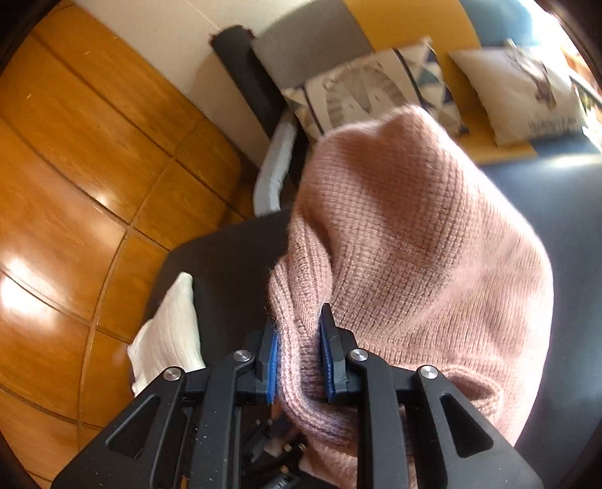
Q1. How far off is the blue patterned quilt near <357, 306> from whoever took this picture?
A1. There isn't a blue patterned quilt in this view.

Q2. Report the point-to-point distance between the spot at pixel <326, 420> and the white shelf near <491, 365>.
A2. I don't see the white shelf anywhere in the frame.

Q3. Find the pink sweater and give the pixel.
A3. <414, 263>

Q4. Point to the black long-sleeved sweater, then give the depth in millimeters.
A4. I'd need a view that shows the black long-sleeved sweater, and this one doesn't.

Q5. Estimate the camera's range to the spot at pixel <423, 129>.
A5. 98 mm.

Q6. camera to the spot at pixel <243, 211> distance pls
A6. Estimated at 1277 mm.

